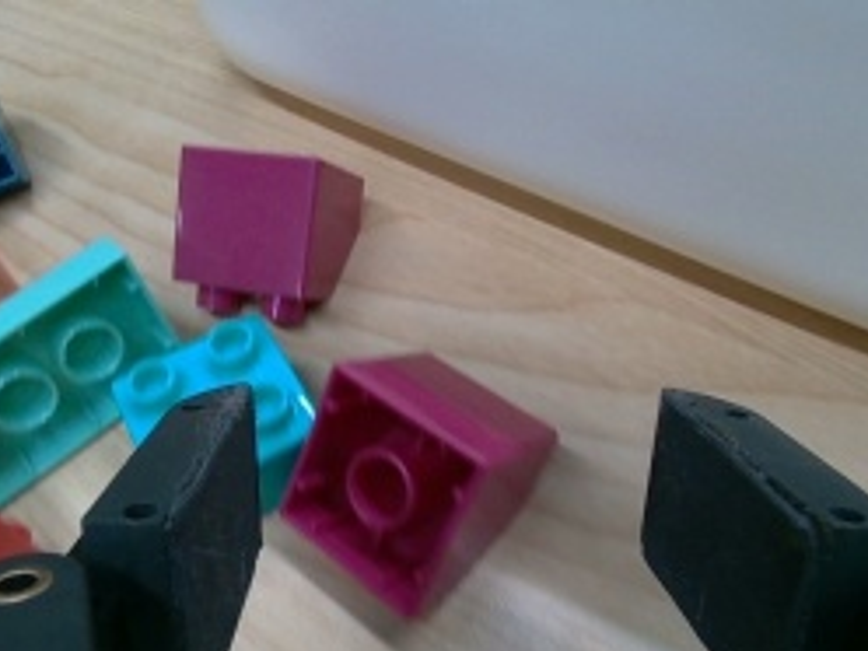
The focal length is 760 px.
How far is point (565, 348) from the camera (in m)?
0.160
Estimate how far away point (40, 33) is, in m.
0.253
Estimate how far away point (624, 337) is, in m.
0.159
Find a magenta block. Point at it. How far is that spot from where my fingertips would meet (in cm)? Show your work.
Where the fingertips would meet: at (449, 478), depth: about 11.2 cm
Magenta block: at (264, 204), depth: about 15.7 cm
Ahead = object depth - fingertip depth = 15.7 - 11.2 = 4.5 cm
Right of the fingertips: about -3.5 cm
Down from the fingertips: about -5.3 cm
Total distance = sqrt(ahead^2 + right^2 + down^2) = sqrt(4.5^2 + (-3.5)^2 + (-5.3)^2) = 7.8 cm
